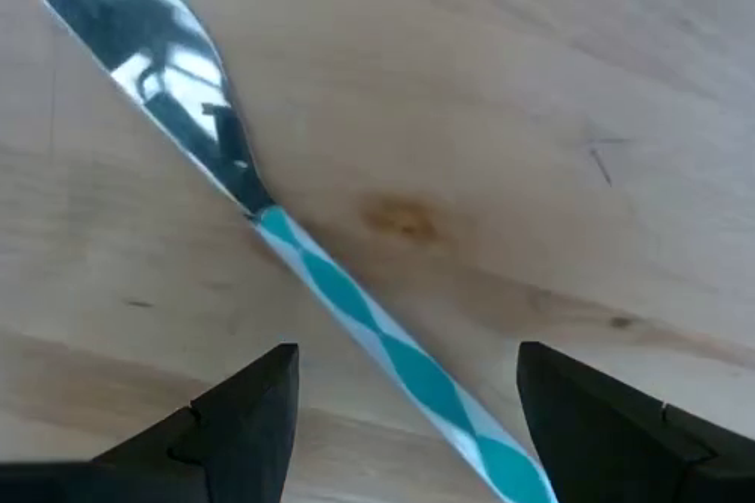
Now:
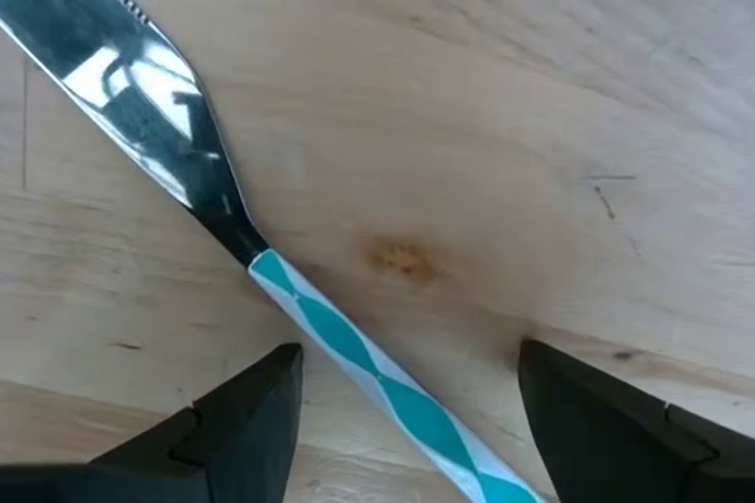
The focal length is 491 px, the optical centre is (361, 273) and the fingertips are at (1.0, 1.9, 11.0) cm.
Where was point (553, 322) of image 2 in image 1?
[551, 287]
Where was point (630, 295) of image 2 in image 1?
[628, 260]
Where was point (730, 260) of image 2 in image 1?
[727, 226]
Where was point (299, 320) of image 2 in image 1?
[305, 278]
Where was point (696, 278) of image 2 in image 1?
[694, 244]
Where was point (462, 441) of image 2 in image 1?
[462, 404]
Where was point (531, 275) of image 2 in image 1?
[529, 238]
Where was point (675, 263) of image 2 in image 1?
[673, 228]
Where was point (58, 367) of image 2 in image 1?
[72, 324]
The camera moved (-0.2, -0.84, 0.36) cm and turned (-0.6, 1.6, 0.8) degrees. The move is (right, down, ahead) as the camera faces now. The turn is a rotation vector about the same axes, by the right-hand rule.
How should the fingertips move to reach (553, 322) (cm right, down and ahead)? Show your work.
Match in image 1: (551, 287)
Lens distortion: small
Without the rotation = (551, 287) rotated by (0.6, -1.6, -0.8) degrees = (536, 279)
Parallax in y = 279 − 322 = -43 px
Pixels from centre = 279 − 273 = 6 px
Depth = (focal length × move down − pixels from centre × move ahead) ÷ parallax = (491 × (-0.84) − 6 × 0.36) ÷ (-43) = (-412.44 − 2.16) ÷ (-43) = -414.6 ÷ (-43) = 9.6 cm
Right of the camera = (x − centre x) × depth ÷ focal length = (553 − 361) × 9.6 ÷ 491 = 3.8 cm
Down from the camera = (y − centre y) × depth ÷ focal length = (322 − 273) × 9.6 ÷ 491 = 1.0 cm
From the fingertips = (right, down, depth) − fingertips = (3.8, 1.0, 9.6) − (1.0, 1.9, 11.0) = (2.8, -0.9, -1.4) cm
Would the fingertips close on that exact spot? maybe
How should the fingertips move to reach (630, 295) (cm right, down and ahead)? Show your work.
Match in image 1: (628, 260)
Lens distortion: small
Without the rotation = (628, 260) rotated by (0.6, -1.6, -0.8) degrees = (610, 252)
Parallax in y = 252 − 295 = -43 px
Pixels from centre = 252 − 273 = -21 px
Depth = (focal length × move down − pixels from centre × move ahead) ÷ parallax = (491 × (-0.84) − (-21) × 0.36) ÷ (-43) = (-412.44 − (-7.56)) ÷ (-43) = -404.88 ÷ (-43) = 9.4 cm
Right of the camera = (x − centre x) × depth ÷ focal length = (630 − 361) × 9.4 ÷ 491 = 5.1 cm
Down from the camera = (y − centre y) × depth ÷ focal length = (295 − 273) × 9.4 ÷ 491 = 0.4 cm
From the fingertips = (right, down, depth) − fingertips = (5.1, 0.4, 9.4) − (1.0, 1.9, 11.0) = (4.1, -1.5, -1.6) cm
Would the fingertips close on that exact spot? no
